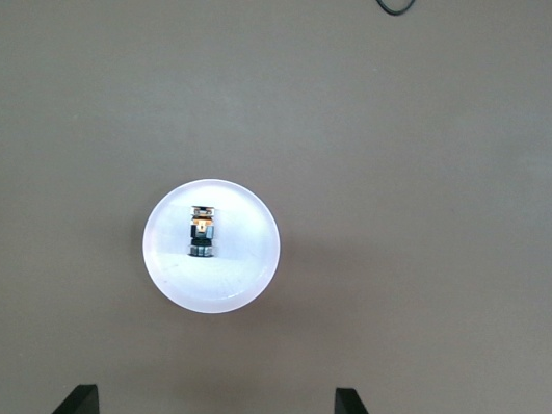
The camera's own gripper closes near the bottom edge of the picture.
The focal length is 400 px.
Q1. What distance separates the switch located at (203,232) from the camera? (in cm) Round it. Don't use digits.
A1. Fifty-three centimetres.

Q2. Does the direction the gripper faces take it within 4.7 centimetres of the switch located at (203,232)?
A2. Nope.

